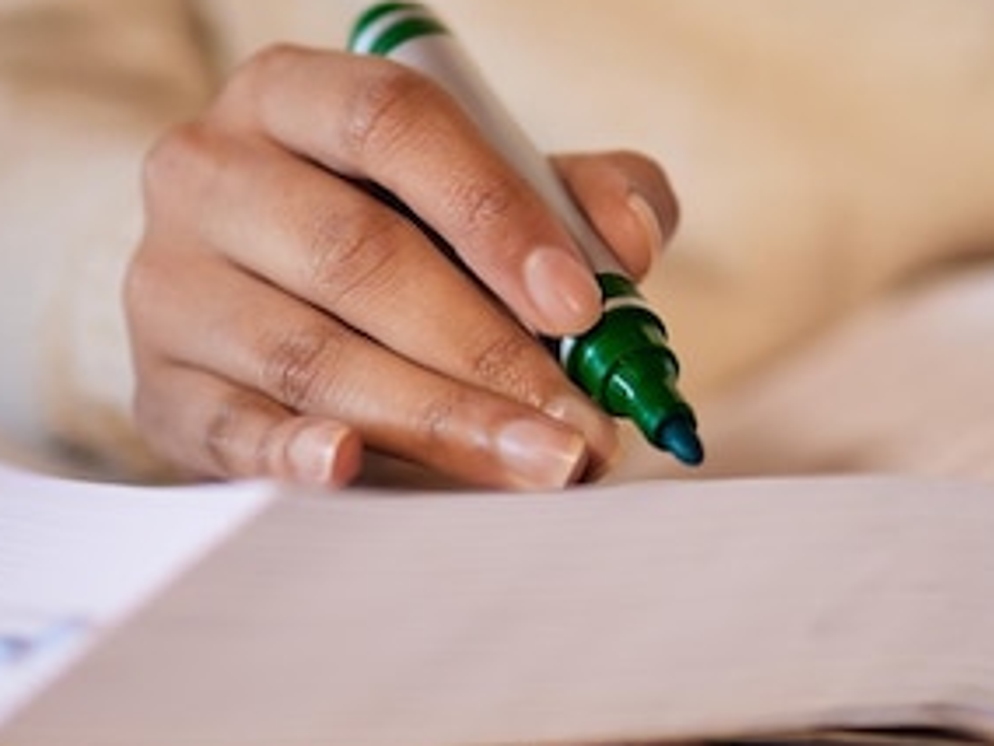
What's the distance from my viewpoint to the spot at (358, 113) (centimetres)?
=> 69.7 cm
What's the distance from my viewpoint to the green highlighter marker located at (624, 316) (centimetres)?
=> 66.9 cm
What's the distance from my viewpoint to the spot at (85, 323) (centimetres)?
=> 83.8 cm
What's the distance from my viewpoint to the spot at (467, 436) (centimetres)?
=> 66.2 cm
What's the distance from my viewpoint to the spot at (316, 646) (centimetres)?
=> 56.2 cm
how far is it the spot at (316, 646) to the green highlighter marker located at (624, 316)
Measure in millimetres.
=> 136 mm
